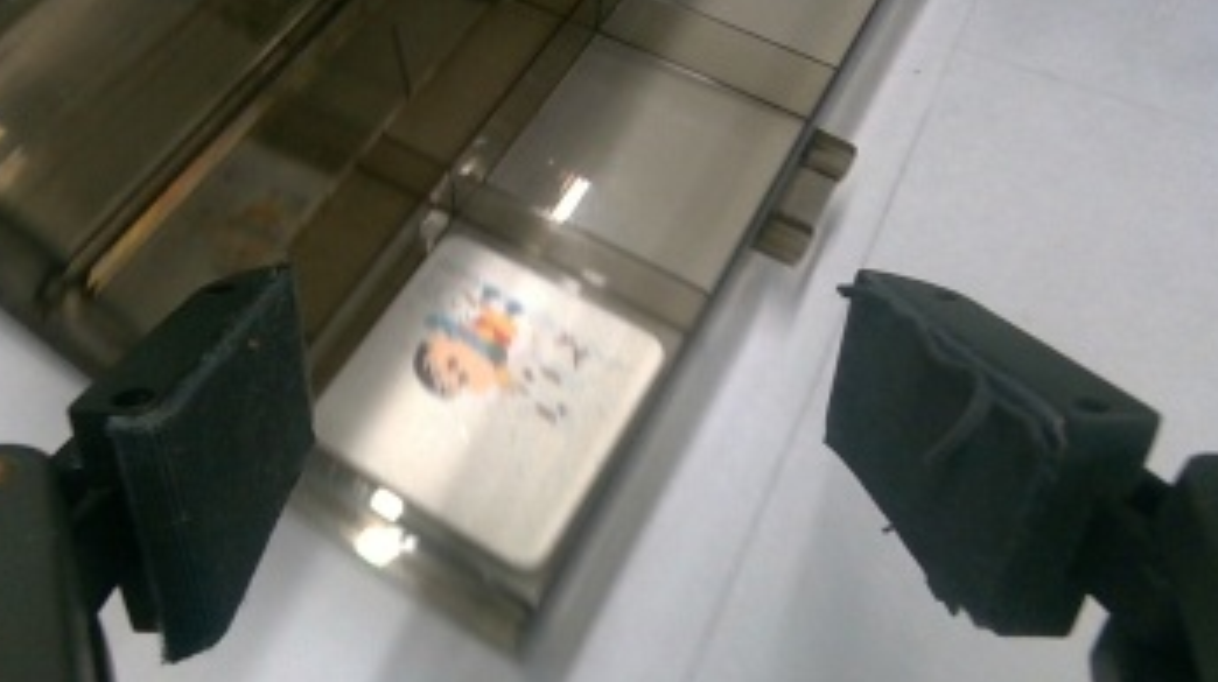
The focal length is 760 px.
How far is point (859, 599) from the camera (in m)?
0.148
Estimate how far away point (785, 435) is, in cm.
16.2
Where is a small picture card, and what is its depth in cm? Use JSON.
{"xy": [495, 410], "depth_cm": 16.7}
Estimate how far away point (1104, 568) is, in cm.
7.5
